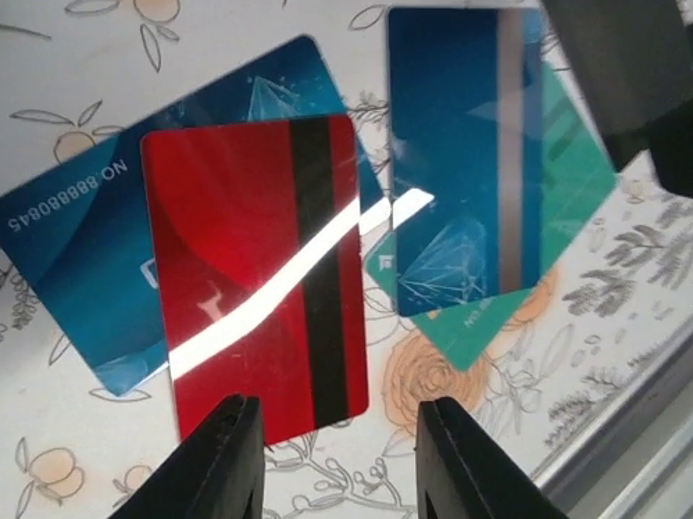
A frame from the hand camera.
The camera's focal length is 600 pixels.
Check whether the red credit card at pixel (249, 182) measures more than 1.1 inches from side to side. yes
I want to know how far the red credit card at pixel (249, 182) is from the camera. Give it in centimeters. That's 14.8 centimeters.
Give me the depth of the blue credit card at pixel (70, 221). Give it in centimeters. Approximately 13.1 centimeters.
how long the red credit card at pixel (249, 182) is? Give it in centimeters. That's around 8.5 centimeters.
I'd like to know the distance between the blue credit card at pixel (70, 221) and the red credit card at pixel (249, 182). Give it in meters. Straight line: 0.042 meters.
